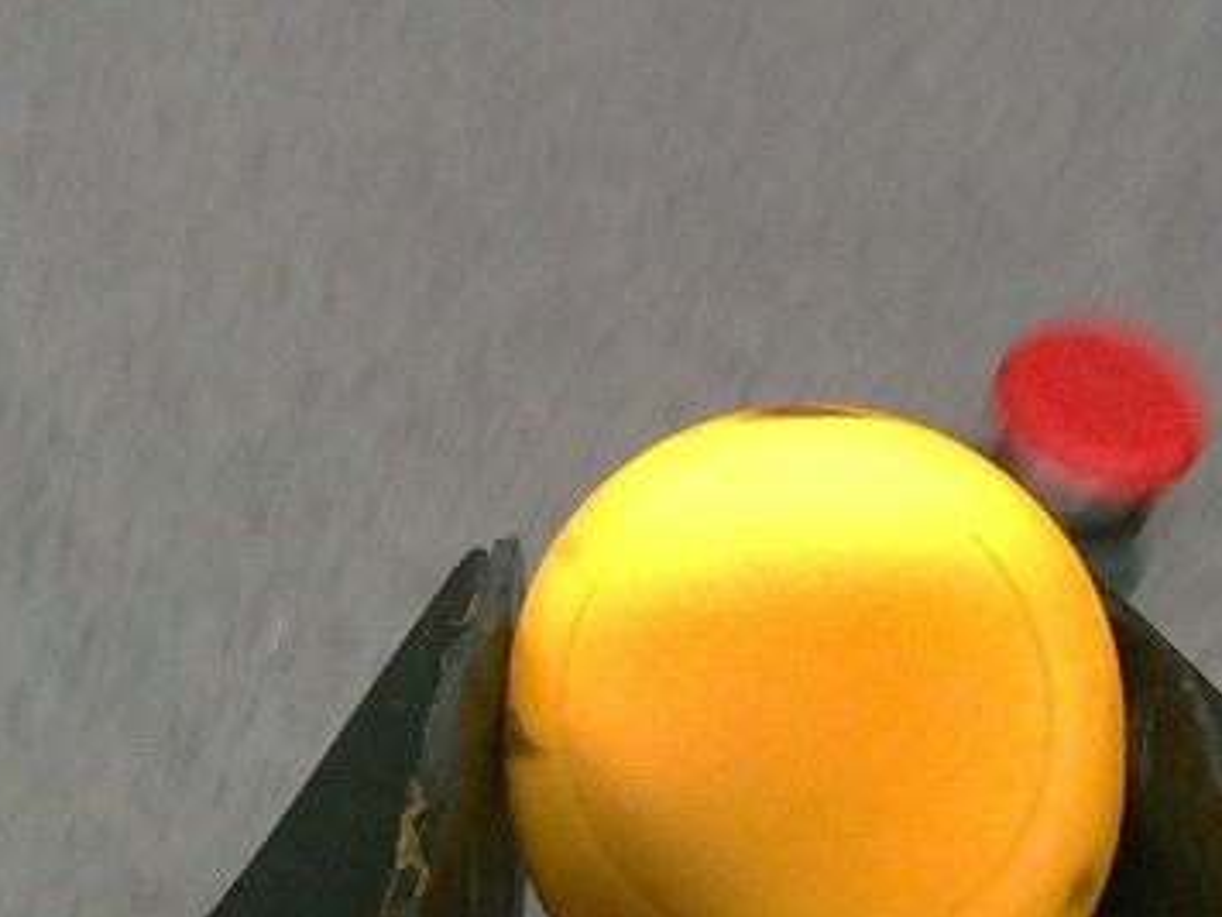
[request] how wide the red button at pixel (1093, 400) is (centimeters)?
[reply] 3.6 centimeters.
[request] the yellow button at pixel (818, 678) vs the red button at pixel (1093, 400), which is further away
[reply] The red button.
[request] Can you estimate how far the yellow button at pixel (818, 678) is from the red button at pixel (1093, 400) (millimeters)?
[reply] 177 millimeters.
